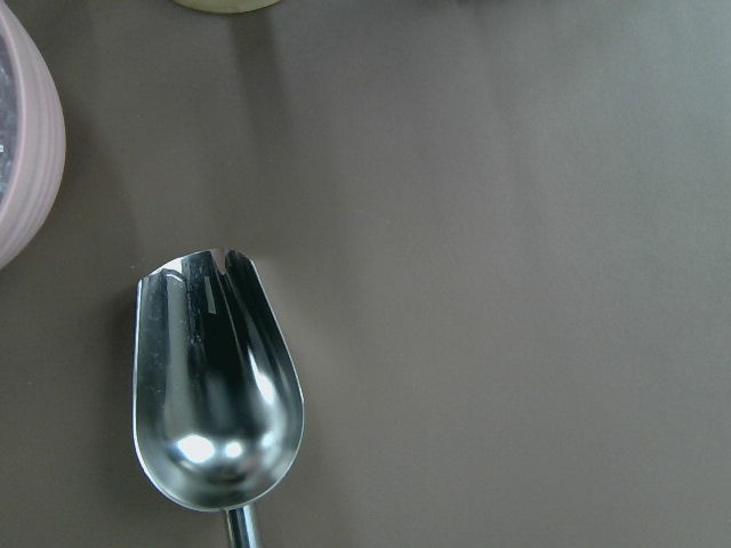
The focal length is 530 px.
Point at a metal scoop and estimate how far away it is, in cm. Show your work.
Position in the image: (219, 416)
Opposite edges: (216, 509), (222, 250)
Size in pixels = sqrt((222 - 216)**2 + (509 - 250)**2) = 259 px
Physical size ~ 14.8 cm
Distance = focal length * physical size / size in pixels = 530 * 14.8 / 259 = 30.3 cm
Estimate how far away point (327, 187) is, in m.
0.331
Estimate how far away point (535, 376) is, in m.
0.335
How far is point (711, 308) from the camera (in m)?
0.334
